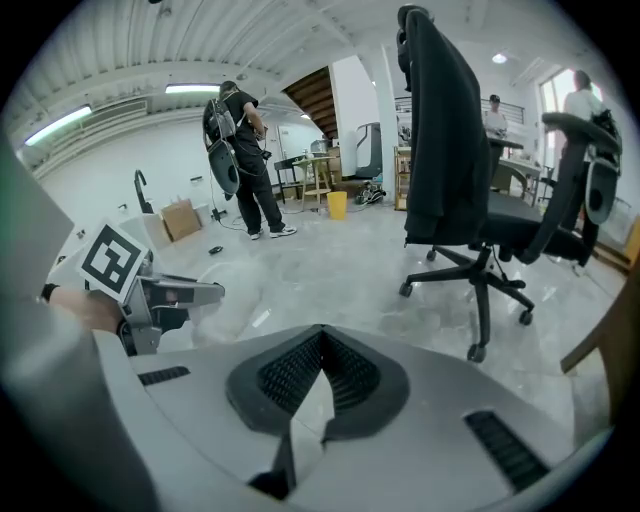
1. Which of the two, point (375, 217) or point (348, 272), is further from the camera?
Point (375, 217)
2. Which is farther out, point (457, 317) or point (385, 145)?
Point (385, 145)
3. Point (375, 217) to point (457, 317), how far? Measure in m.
1.30 metres
